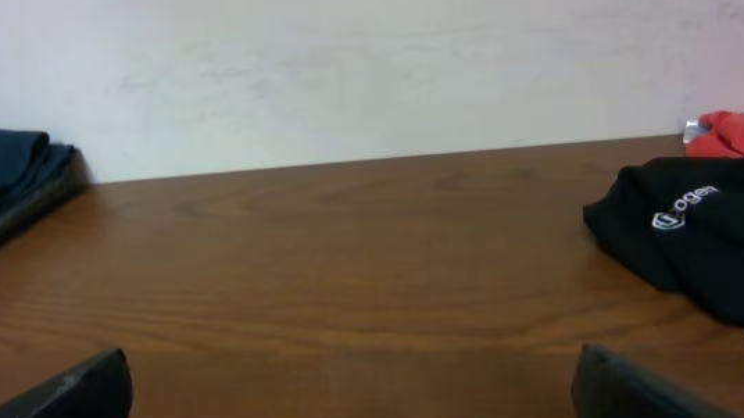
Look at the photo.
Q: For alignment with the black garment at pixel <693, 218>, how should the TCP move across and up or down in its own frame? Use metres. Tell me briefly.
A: Move 0.249 metres right and 0.063 metres down.
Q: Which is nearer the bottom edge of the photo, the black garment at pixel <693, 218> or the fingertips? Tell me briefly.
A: The fingertips are closer to the bottom edge than the black garment at pixel <693, 218>.
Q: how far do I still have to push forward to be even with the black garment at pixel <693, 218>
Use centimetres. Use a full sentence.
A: The forward distance from the fingertips along the tool axis to the black garment at pixel <693, 218> is 22.5 centimetres.
